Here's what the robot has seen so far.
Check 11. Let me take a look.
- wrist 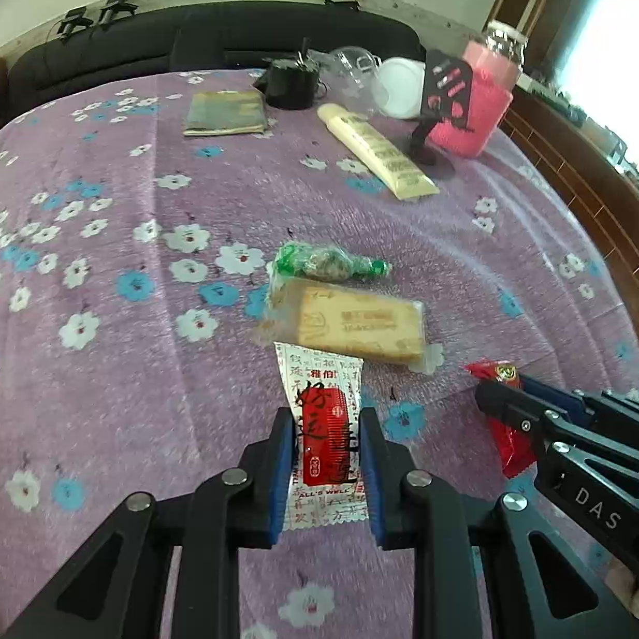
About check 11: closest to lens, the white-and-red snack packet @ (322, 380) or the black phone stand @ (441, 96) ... white-and-red snack packet
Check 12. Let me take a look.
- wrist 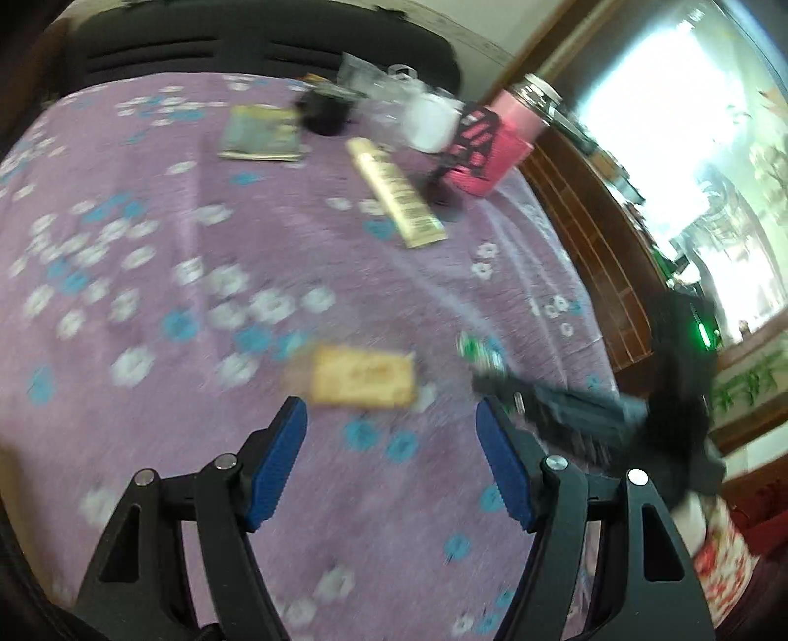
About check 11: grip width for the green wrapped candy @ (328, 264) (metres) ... 0.02
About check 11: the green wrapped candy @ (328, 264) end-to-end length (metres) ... 0.07
